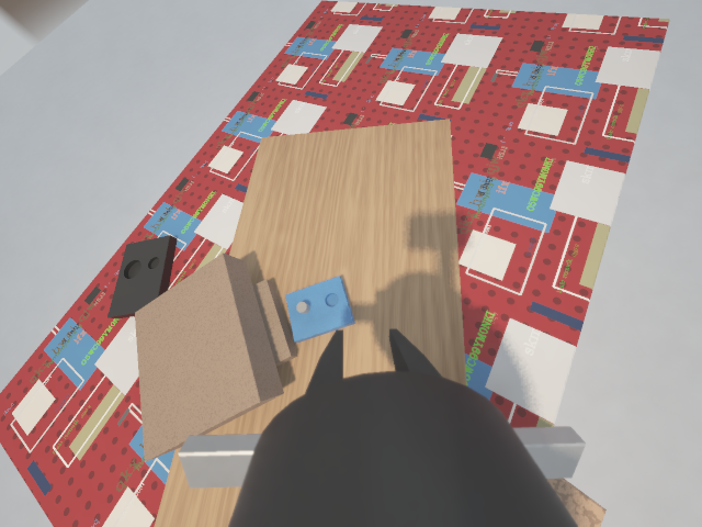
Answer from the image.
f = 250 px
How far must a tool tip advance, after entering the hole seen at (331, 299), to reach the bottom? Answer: around 0.2 inches
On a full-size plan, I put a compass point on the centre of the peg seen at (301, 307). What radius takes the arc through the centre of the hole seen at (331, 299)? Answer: around 1.1 inches
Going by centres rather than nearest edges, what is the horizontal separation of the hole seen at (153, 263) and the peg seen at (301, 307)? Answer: around 8.5 inches
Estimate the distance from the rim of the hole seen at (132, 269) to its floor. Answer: around 0.2 inches
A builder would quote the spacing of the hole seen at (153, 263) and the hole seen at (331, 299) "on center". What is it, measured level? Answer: around 9.4 inches
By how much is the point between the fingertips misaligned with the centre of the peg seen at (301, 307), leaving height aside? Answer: around 3.2 inches
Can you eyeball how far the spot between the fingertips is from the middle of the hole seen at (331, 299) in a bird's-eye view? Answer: around 2.5 inches
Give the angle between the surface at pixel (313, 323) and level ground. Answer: around 0 deg
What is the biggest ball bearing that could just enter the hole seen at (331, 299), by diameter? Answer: around 0.6 inches
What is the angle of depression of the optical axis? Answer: around 66 deg
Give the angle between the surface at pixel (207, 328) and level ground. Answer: around 10 deg
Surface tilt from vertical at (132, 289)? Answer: around 90 deg
